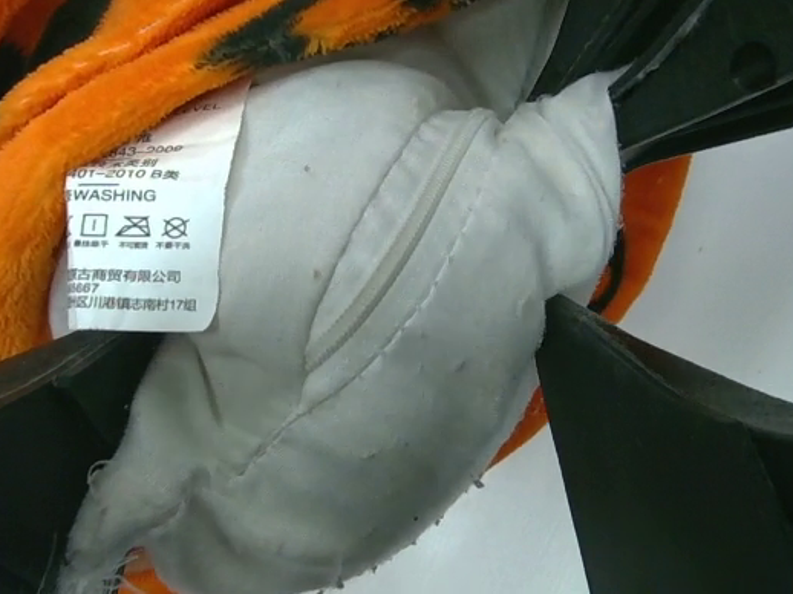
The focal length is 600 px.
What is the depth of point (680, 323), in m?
0.495
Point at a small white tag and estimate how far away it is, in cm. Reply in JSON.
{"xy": [146, 207], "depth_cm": 11.6}
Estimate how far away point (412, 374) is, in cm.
11.3
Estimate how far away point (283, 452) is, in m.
0.117
